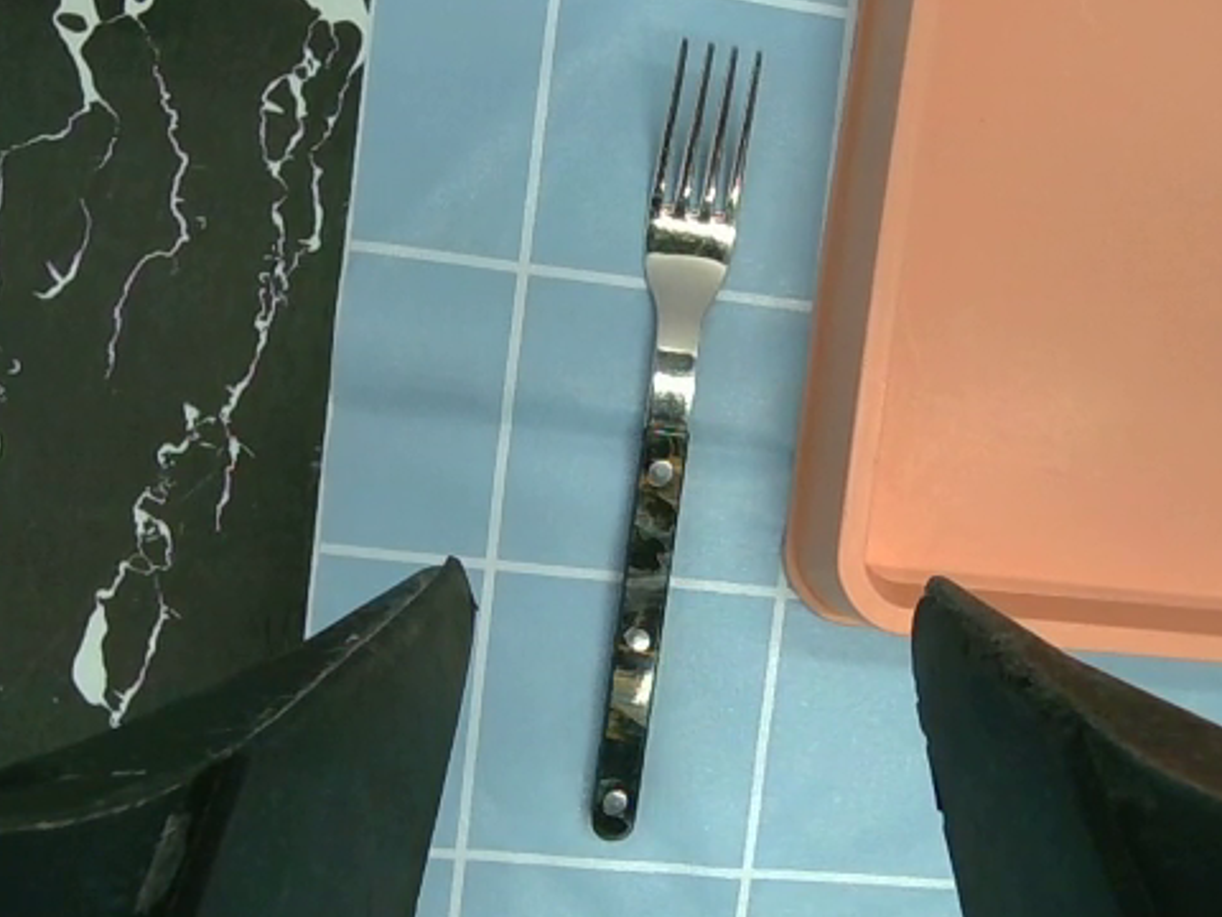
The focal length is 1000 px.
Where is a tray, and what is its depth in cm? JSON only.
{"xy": [1169, 334], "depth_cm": 28.0}
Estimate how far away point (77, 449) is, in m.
0.26
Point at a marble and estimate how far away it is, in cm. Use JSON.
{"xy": [136, 44], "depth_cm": 25.5}
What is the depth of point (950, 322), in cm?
27.1
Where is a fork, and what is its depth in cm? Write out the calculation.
Position in the image: (691, 210)
Edge pixels: (597, 835), (703, 150)
Size in pixels = √((703 − 597)² + (835 − 150)²) = 693 px
Physical size ≈ 19.0 cm
Depth = focal length × physical size / size in pixels = 1000 × 19.0 / 693 = 27.4 cm
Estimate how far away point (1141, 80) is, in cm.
27.5
